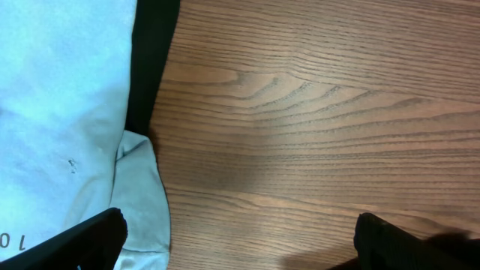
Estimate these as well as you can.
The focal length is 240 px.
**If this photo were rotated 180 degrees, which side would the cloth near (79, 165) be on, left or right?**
right

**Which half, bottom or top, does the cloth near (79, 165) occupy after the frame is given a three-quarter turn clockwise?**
bottom

